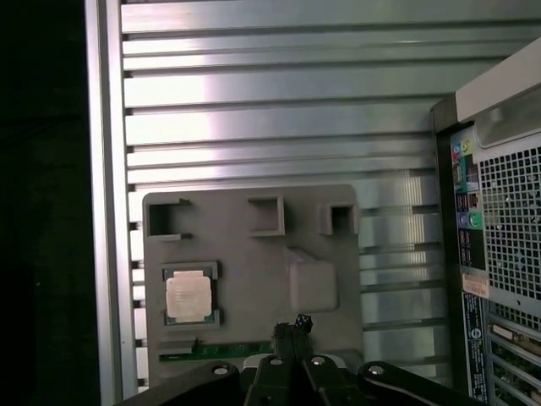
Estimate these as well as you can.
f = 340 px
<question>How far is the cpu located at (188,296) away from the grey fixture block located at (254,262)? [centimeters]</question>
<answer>7.2</answer>
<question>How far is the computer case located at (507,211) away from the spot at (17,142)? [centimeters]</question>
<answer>143.4</answer>
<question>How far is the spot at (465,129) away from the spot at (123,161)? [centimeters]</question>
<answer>33.9</answer>
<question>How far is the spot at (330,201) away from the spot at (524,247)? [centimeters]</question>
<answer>16.5</answer>
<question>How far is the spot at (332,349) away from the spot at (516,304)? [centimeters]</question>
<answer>16.8</answer>
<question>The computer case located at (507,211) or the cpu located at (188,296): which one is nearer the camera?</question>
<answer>computer case</answer>
